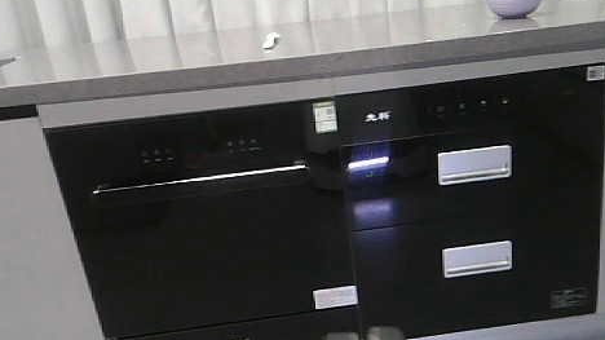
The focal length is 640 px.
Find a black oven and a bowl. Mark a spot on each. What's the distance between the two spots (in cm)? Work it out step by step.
Black oven: pixel (207, 213), depth ~ 137.7 cm
Bowl: pixel (511, 3), depth ~ 142.3 cm
Gap in the image plane ~ 80.7 cm
Depth gap = 142.3 - 137.7 = 4.6 cm
Distance = sqrt(gap in the image plane**2 + depth gap**2) = sqrt(80.7**2 + 4.6**2) = 80.8 cm
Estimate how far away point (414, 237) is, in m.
1.467
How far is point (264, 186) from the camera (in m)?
1.361
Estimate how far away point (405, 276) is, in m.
1.503
